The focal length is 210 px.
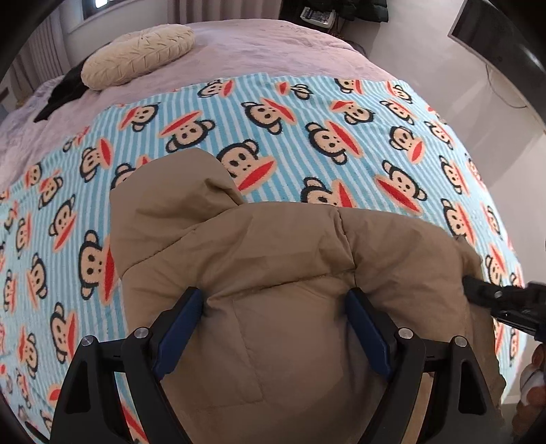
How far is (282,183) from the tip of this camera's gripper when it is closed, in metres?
0.147

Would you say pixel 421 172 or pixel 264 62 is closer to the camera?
pixel 421 172

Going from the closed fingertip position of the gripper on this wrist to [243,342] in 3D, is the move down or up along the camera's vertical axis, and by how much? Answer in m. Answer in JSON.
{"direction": "down", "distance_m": 0.020}

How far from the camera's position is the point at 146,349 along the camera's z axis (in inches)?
2.40

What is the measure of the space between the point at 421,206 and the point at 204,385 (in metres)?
0.314

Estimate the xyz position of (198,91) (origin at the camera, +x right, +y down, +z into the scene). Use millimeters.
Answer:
(-140, -261, 305)

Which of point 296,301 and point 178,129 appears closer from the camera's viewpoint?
point 296,301

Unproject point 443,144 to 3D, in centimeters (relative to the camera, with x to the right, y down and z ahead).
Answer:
(34.6, -18.3, 30.0)

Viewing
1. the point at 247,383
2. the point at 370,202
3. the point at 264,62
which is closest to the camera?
the point at 247,383

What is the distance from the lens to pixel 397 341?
0.066 m

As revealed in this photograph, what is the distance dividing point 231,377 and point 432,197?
1.096 ft

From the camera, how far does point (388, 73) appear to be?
1.389 feet

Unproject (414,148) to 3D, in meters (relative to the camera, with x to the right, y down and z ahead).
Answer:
(0.244, -0.148, 0.288)

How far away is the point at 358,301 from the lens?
0.317 ft

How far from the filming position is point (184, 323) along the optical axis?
8.6 cm

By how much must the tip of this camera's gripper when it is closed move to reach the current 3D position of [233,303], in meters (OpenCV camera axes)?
(-0.021, 0.002, -0.026)

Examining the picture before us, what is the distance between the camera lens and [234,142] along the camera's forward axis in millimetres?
261

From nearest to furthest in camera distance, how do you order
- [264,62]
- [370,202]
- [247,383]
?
[247,383], [370,202], [264,62]

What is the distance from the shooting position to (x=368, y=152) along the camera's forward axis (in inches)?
10.85

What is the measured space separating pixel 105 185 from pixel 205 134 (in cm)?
15.9

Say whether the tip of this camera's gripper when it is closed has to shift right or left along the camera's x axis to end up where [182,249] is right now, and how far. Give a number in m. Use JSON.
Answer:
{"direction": "left", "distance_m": 0.054}

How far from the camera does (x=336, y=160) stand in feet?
0.875

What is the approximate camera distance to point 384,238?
0.355 ft

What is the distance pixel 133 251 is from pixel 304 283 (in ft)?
0.364

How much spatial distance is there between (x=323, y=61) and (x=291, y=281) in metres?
0.595

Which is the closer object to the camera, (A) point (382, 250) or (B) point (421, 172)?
(A) point (382, 250)

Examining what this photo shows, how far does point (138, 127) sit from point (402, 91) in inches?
23.37
